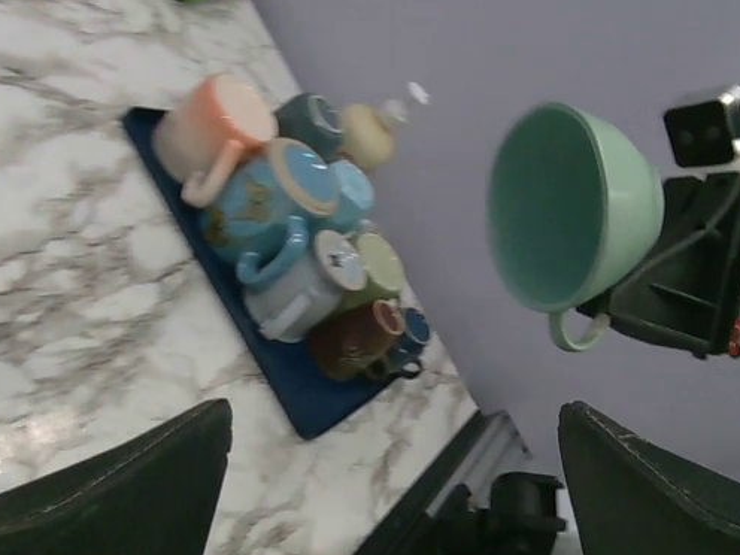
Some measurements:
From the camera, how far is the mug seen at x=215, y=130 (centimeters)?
Approximately 53.3 centimeters.
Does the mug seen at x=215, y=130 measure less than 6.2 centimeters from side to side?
no
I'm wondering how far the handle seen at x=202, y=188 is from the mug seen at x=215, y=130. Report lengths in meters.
0.054 meters
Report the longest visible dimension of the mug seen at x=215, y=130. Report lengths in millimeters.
About 116 millimeters.
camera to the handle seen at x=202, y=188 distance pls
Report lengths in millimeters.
542 millimeters.
